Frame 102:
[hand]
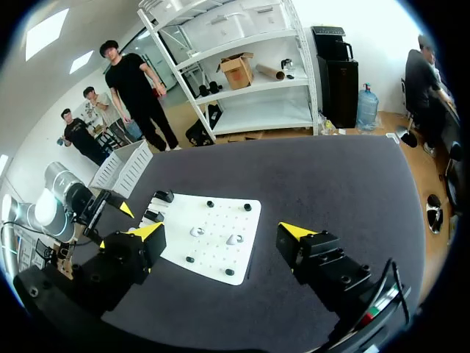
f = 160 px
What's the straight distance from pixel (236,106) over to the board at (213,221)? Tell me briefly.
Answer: The 3D distance between pixel (236,106) and the board at (213,221) comes to 187 cm.
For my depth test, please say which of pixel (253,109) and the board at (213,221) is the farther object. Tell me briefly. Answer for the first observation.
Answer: Depth comparison of pixel (253,109) and the board at (213,221): the farther is pixel (253,109).
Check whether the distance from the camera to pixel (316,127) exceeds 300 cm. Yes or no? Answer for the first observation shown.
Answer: No.
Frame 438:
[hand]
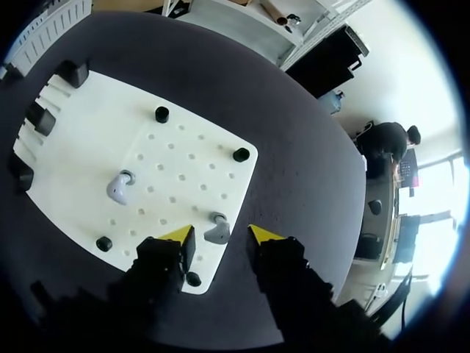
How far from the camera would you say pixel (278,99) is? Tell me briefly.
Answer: The camera is separated from pixel (278,99) by 20 cm.
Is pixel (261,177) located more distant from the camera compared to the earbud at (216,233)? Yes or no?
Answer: Yes.
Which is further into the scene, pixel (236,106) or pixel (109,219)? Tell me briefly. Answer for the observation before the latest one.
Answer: Ranking pixel (236,106) and pixel (109,219) by depth, the farther comes out as pixel (236,106).
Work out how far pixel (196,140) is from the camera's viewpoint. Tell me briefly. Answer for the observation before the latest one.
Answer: Seen from the camera, pixel (196,140) lies at a depth of 177 cm.
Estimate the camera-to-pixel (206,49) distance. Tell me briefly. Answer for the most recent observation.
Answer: The camera sees pixel (206,49) at a depth of 17 cm.
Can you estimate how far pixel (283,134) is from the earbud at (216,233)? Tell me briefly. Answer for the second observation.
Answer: The straight-line distance between the earbud at (216,233) and pixel (283,134) is 15 cm.
